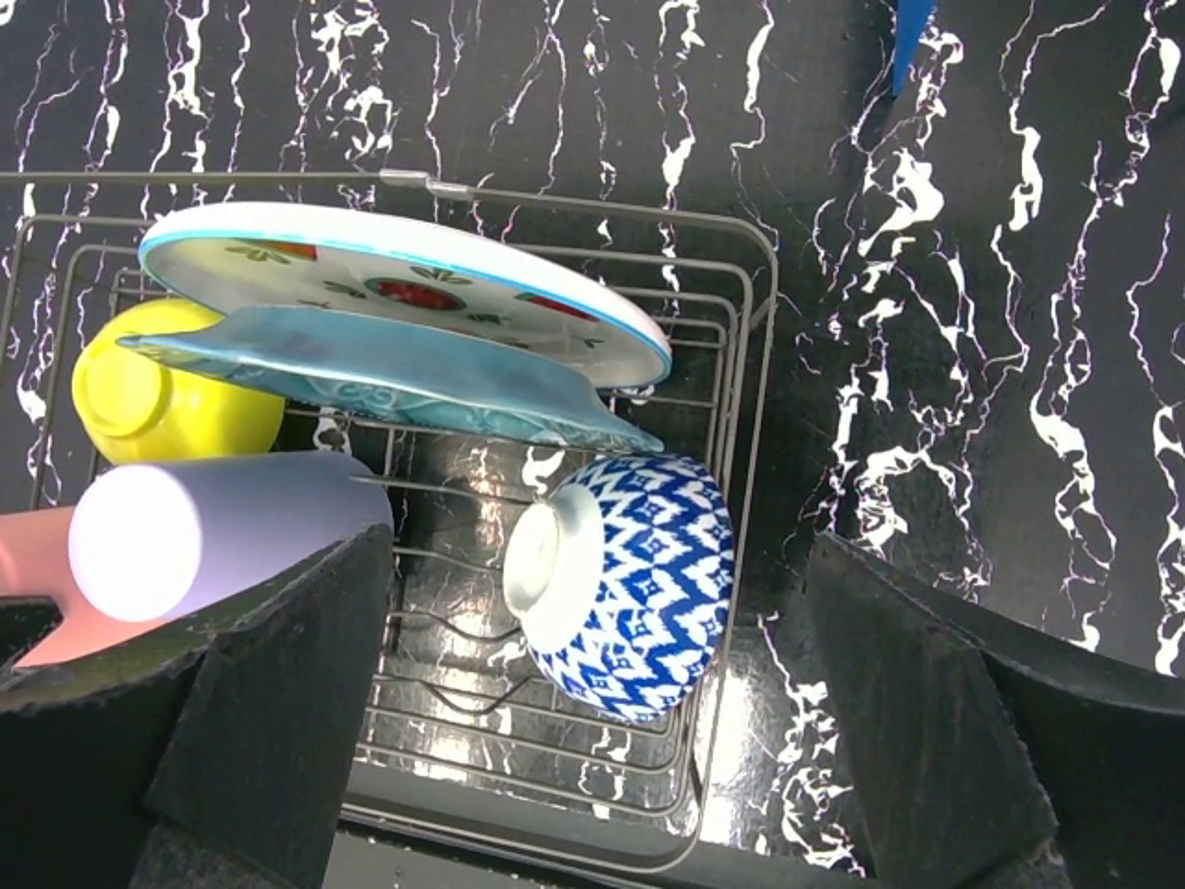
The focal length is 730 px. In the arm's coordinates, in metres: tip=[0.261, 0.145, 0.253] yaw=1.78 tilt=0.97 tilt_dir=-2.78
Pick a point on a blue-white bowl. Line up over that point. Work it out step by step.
Blue-white bowl: pixel (619, 565)
Going straight down, the gripper lands at: (665, 533)
Error right in the picture ≈ -0.016 m
Error up in the picture ≈ -0.012 m
Picture right, in the arm's axes = (cos(yaw), sin(yaw)) = (cos(1.78), sin(1.78)) = (-0.208, 0.978)
Picture up, in the arm's axes = (-sin(yaw), cos(yaw)) = (-0.978, -0.208)
Move = error right × picture right + error up × picture up = -0.016 × (-0.208, 0.978) + (-0.012) × (-0.978, -0.208) = (0.015, -0.013) m
New position = tip + move = (0.261, 0.145) + (0.015, -0.013) = (0.276, 0.132) m
Length of the move = √(0.015² + (-0.013)²) = 0.01985 m
Already lined up (within 0.02 m)? 0.01985 < 0.02, so yes
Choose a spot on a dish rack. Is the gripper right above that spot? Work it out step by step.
Dish rack: pixel (463, 717)
Going straight down, the gripper lands at: (665, 533)
Error right in the picture ≈ -0.129 m
Error up in the picture ≈ -0.106 m
Picture right, in the arm's axes = (cos(yaw), sin(yaw)) = (cos(1.78), sin(1.78)) = (-0.208, 0.978)
Picture up, in the arm's axes = (-sin(yaw), cos(yaw)) = (-0.978, -0.208)
Move = error right × picture right + error up × picture up = -0.129 × (-0.208, 0.978) + (-0.106) × (-0.978, -0.208) = (0.131, -0.104) m
New position = tip + move = (0.261, 0.145) + (0.131, -0.104) = (0.392, 0.041) m
Length of the move = √(0.131² + (-0.104)²) = 0.167 m
Lined up (within 0.02 m)? 0.167 ≥ 0.02, so no
